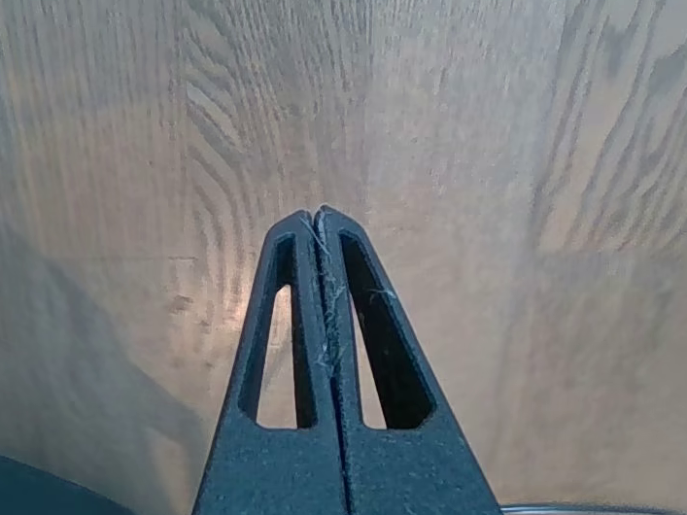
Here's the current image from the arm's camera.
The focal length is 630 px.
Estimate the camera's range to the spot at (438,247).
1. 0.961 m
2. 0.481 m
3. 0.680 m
2.
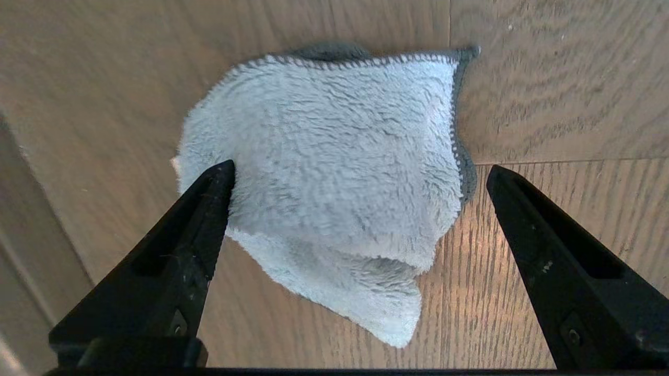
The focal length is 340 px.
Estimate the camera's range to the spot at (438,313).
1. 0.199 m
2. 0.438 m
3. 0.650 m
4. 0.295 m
1.
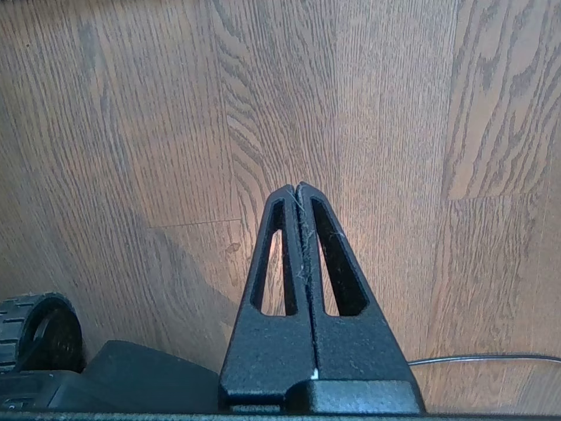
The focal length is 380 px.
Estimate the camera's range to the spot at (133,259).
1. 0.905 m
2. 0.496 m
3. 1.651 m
2.
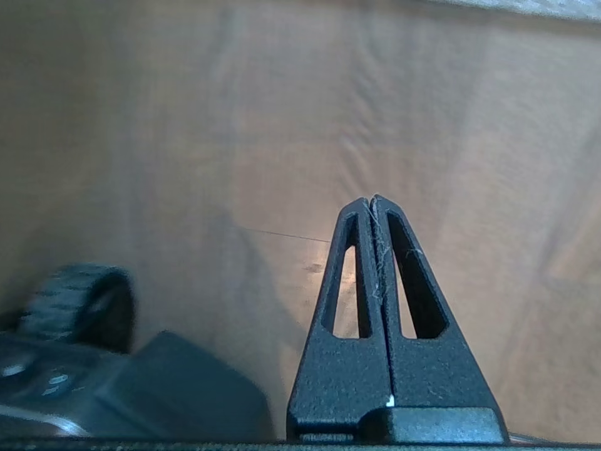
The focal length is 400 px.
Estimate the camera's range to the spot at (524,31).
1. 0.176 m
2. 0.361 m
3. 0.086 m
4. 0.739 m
2.
